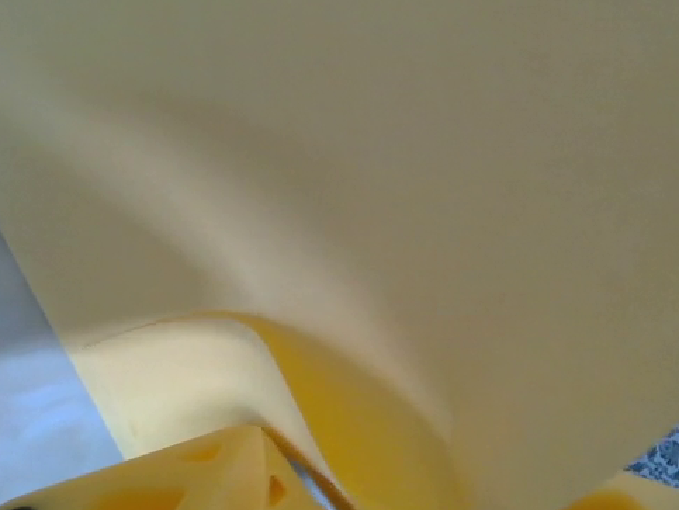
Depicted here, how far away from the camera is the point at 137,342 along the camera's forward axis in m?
0.10

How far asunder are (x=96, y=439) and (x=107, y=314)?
39mm

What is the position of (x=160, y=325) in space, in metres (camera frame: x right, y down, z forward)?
(-0.030, 0.012, 0.094)

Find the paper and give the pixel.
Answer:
[482, 121]

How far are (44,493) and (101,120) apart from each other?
49 mm

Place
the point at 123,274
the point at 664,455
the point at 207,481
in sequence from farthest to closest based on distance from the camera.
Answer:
the point at 664,455, the point at 123,274, the point at 207,481

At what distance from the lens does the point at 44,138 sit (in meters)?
0.07

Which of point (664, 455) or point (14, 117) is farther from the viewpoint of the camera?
point (664, 455)

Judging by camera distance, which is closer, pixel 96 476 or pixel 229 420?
pixel 96 476

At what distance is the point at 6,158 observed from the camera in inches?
2.93

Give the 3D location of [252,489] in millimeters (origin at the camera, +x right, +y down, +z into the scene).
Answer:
(-13, 35, 83)

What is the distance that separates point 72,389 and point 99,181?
0.05m

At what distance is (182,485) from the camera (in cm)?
7.1

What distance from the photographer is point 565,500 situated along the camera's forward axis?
0.221ft

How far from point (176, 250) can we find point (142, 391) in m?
0.03

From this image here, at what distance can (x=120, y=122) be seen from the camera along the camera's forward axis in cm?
7.9

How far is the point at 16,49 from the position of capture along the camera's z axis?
0.224 feet

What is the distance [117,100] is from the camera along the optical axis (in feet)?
0.26
